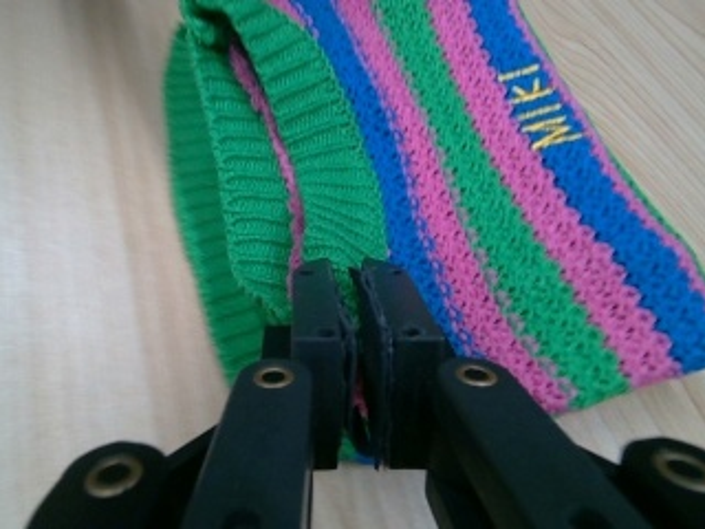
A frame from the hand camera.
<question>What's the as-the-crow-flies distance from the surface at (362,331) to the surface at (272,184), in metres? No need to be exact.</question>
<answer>The distance is about 0.05 m.</answer>
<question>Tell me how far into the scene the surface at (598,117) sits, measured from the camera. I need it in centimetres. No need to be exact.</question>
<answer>Looks like 20 cm.</answer>
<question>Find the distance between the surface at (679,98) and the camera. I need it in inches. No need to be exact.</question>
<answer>The camera is 9 in from the surface at (679,98).</answer>
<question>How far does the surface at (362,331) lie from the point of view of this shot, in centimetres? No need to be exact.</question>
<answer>Its depth is about 9 cm.</answer>
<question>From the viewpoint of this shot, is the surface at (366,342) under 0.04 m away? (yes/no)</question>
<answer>No</answer>
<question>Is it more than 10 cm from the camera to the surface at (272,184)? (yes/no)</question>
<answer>Yes</answer>
